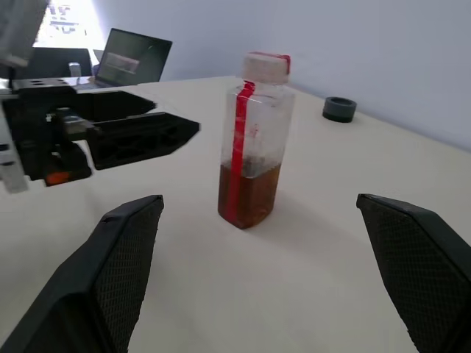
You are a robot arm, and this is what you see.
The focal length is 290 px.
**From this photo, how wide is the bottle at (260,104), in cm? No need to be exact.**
Somewhere near 6 cm.

